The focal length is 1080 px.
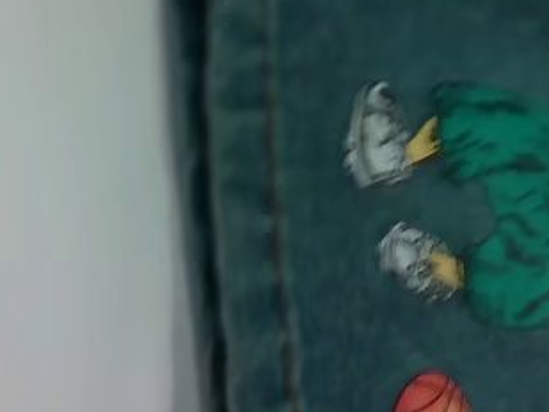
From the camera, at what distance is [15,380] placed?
0.181 meters

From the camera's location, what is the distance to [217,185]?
0.207 meters

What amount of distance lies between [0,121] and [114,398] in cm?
5.2

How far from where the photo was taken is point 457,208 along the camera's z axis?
0.245m

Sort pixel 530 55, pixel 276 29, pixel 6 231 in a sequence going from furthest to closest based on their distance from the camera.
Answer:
pixel 530 55 → pixel 276 29 → pixel 6 231

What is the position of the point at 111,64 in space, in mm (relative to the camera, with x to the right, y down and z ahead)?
(-30, -26, 200)

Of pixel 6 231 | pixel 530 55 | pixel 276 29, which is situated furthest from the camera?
pixel 530 55

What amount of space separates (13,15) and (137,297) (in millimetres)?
55

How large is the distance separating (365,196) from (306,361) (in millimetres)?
38

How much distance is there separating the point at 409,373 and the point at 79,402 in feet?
0.241

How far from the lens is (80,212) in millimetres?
192

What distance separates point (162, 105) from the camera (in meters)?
0.205

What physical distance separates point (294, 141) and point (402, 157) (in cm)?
3.0

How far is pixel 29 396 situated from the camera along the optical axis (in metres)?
0.182

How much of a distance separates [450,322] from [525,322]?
25 mm

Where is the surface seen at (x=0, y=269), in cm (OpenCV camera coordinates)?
(-4.6, 1.1, 18.2)

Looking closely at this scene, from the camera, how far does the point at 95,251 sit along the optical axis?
0.193 meters

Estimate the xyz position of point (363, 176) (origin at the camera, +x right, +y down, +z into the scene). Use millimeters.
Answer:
(19, -6, 229)

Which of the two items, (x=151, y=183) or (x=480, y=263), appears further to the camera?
(x=480, y=263)

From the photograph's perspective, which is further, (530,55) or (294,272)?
(530,55)

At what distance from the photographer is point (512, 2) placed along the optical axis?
0.863 ft

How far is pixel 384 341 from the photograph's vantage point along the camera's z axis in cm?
22.5
